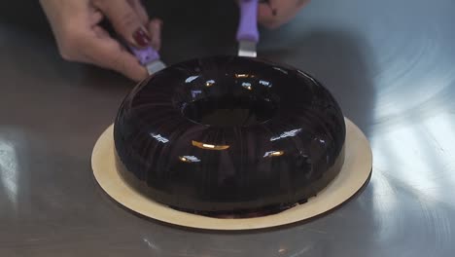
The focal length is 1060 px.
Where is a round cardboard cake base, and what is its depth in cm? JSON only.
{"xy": [288, 216], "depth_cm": 88.9}
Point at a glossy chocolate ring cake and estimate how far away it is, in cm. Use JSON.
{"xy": [228, 136], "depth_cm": 87.9}
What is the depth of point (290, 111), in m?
0.92
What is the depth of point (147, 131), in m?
0.91
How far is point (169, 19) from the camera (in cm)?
130.2
